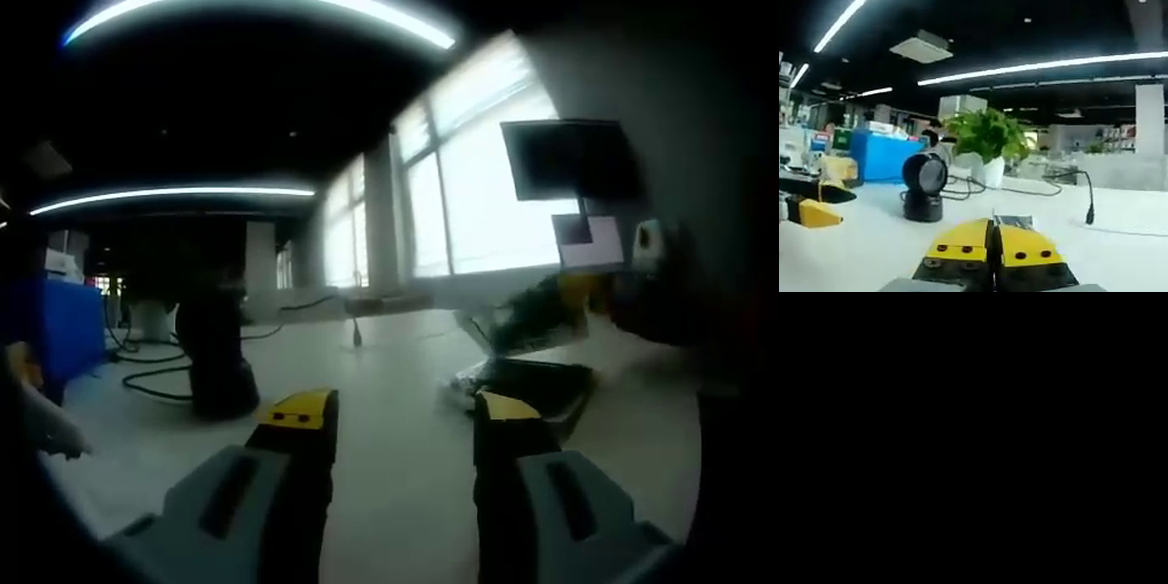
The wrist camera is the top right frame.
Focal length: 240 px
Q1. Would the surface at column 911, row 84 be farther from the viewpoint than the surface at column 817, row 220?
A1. Yes

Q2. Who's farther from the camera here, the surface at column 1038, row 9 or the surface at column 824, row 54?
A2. The surface at column 824, row 54 is more distant.

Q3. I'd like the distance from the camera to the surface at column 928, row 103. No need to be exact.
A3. Maybe 5.8 m.

